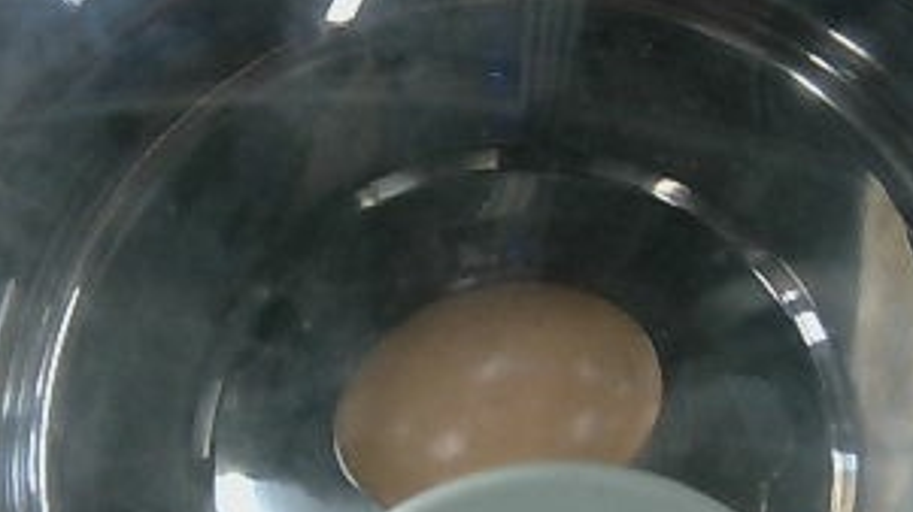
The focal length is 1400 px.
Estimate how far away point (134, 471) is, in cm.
26.5
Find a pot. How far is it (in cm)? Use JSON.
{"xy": [31, 140], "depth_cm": 21.3}
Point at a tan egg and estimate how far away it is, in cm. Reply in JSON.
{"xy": [523, 368], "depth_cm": 25.3}
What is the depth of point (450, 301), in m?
0.27
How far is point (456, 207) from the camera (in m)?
0.27
